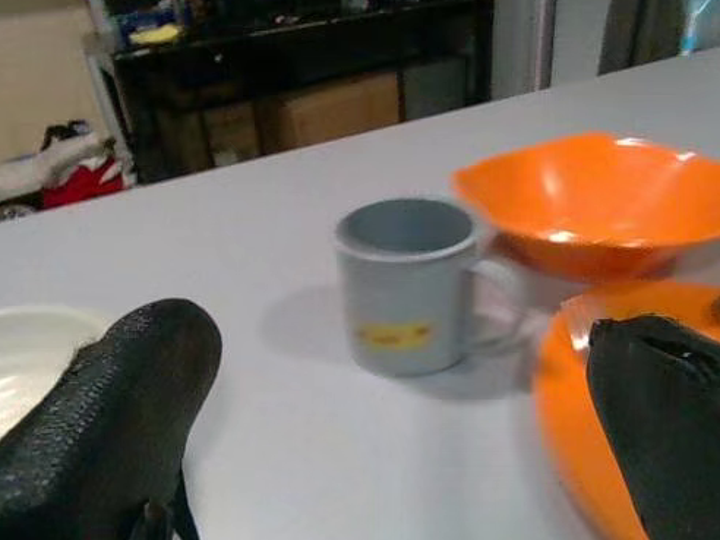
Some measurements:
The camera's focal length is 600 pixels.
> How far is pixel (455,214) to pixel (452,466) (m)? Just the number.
0.136
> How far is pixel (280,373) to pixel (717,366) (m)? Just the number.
0.285
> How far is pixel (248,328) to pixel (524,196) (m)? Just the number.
0.232
